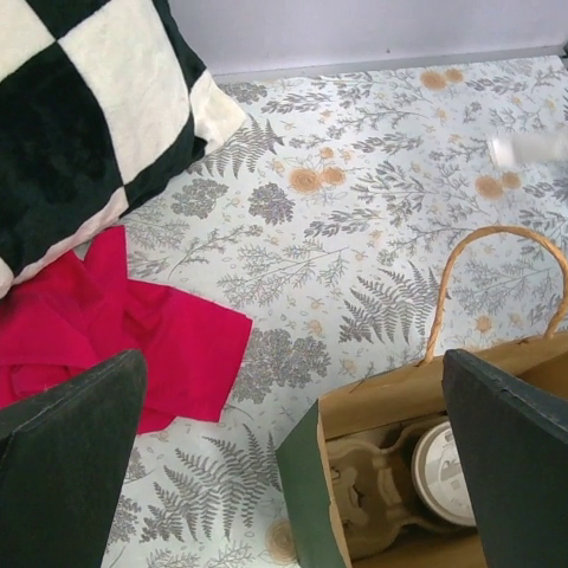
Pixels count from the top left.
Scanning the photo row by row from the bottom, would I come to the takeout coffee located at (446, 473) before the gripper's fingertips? Yes.
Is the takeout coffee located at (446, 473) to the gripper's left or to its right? Right.
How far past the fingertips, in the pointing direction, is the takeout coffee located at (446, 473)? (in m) 0.078 m.
